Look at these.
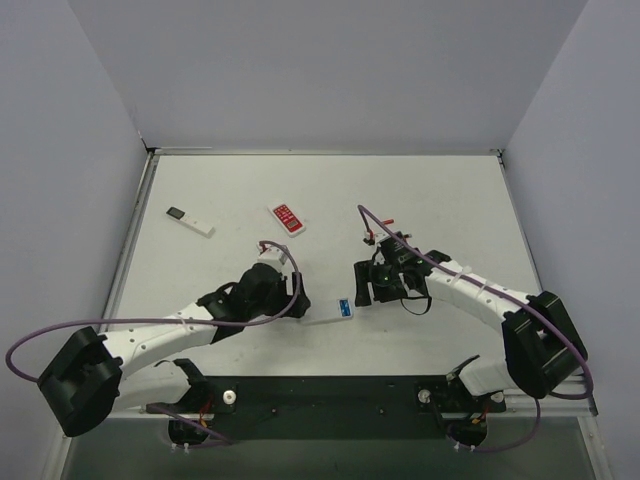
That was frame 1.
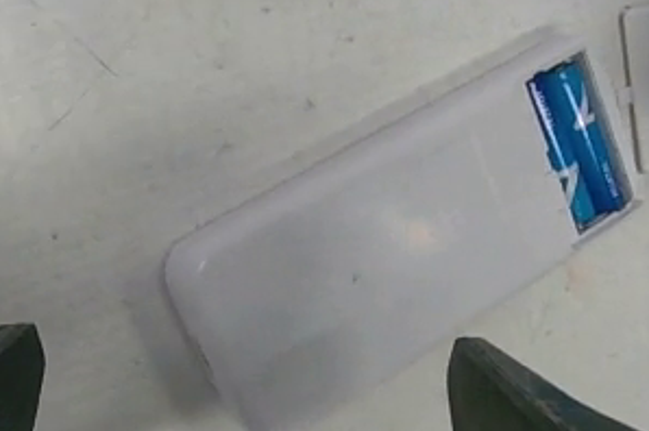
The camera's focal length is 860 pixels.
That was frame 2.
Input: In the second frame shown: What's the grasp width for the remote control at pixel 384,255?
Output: about 54 mm
